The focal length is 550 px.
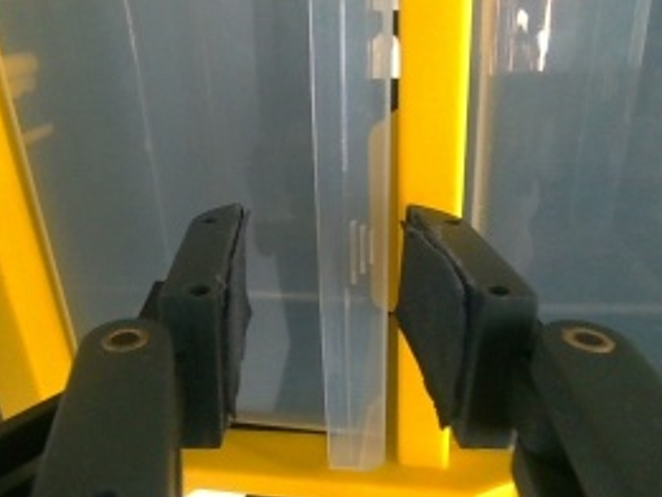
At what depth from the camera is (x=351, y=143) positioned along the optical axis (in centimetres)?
10.1

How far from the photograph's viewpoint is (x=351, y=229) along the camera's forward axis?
97 millimetres

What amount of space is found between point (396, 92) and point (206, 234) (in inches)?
1.65

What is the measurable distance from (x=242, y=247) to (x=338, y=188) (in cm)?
2.2

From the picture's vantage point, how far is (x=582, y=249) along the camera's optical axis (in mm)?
176

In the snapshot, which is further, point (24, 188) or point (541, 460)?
point (24, 188)

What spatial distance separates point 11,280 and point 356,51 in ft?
0.291

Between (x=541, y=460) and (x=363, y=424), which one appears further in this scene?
(x=363, y=424)

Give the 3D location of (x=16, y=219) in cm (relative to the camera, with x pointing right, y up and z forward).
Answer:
(-7.0, 0.6, 11.7)

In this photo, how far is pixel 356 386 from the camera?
0.400 feet

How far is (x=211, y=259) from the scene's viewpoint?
0.278 ft

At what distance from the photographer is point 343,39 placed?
0.308 ft

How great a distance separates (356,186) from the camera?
0.101 m

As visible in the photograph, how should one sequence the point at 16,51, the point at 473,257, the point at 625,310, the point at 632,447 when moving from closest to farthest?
the point at 632,447
the point at 473,257
the point at 16,51
the point at 625,310

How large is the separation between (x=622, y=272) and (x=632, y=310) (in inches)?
0.52

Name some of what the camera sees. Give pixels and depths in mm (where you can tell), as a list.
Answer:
- yellow frame post (429, 97): 97 mm
- transparent drawer (150, 173)

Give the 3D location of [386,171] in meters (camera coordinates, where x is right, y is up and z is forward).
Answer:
(0.010, 0.014, 0.103)

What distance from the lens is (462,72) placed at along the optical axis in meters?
0.096
